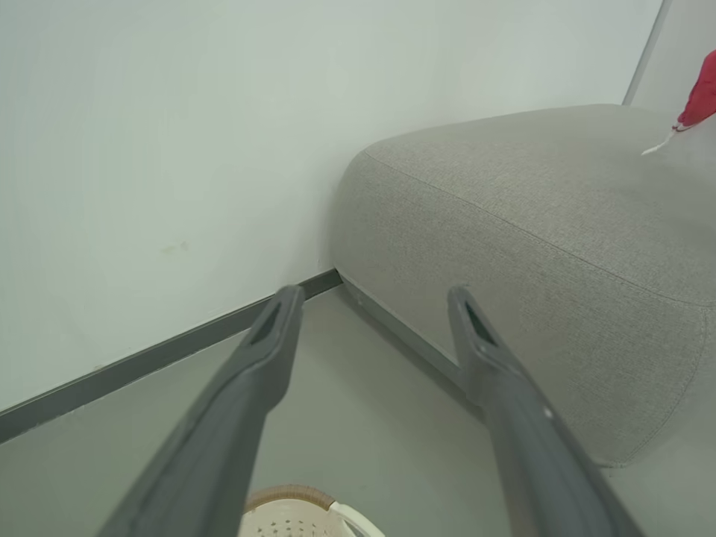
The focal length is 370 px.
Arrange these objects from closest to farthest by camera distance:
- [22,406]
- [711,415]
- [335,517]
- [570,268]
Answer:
[335,517], [570,268], [22,406], [711,415]

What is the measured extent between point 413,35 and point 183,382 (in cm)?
69.0

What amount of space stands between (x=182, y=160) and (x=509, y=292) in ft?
1.443

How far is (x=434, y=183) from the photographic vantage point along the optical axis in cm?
47.8

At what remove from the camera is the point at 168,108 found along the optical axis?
43.7 cm

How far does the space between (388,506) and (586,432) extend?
10.13 inches

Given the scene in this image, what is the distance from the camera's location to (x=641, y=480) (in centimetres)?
46.9

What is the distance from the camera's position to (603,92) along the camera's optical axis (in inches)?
51.15

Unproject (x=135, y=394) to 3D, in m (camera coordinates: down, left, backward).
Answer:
(0.192, 0.340, -0.545)

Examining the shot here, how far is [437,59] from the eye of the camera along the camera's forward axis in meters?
0.677

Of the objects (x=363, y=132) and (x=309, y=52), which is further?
(x=363, y=132)

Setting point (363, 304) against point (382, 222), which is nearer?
point (382, 222)

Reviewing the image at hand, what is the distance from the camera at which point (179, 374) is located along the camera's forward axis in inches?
22.95

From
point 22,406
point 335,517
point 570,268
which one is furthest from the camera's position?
point 22,406

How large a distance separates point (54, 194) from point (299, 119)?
32.6 cm

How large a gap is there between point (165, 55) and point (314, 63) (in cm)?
20.2

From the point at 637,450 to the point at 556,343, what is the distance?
0.152m

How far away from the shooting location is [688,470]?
0.482 m

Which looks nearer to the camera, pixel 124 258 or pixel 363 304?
pixel 124 258

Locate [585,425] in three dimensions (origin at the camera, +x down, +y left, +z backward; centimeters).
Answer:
(17.4, -25.3, -37.6)

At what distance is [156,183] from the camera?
46.6cm

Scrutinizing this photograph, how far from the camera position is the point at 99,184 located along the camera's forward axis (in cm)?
42.6

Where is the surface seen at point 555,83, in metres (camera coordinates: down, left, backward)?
(-0.537, -0.570, -1.020)
